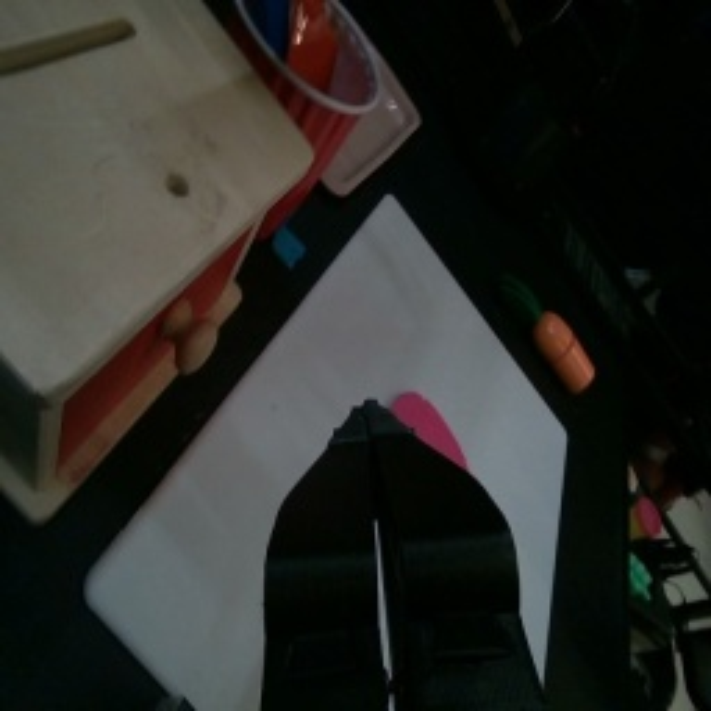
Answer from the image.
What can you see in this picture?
There is a black gripper, a white board, a flat pink object, a toy carrot, a wooden box with a red-fronted drawer, a red container and a bit of blue on a dark surface.
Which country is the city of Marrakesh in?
Morocco
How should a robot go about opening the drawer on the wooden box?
Grip the round knob and pull gently straight out.
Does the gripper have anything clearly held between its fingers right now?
No, its black fingers look closed with nothing clearly held between them.
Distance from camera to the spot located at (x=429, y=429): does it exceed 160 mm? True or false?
True
